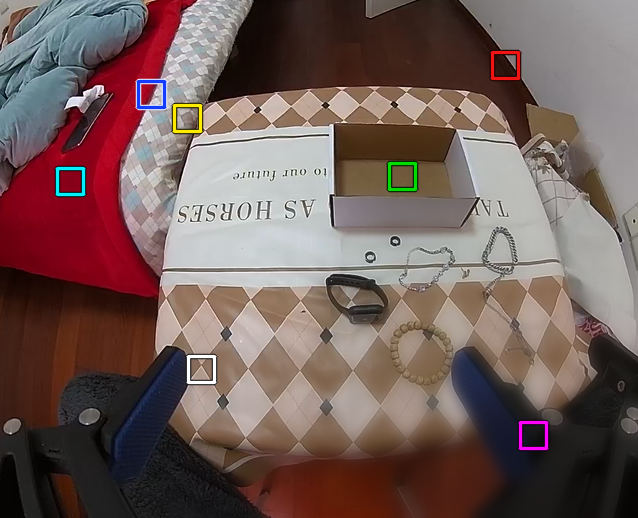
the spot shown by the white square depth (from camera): 35.5 centimeters
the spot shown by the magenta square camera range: 5.8 centimeters
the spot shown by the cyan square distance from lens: 43.8 centimeters
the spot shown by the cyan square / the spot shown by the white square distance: 41.7 centimeters
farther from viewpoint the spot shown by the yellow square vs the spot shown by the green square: the spot shown by the yellow square
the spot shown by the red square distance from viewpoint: 118.7 centimeters
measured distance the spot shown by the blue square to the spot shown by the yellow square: 10.7 centimeters
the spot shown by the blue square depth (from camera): 53.5 centimeters
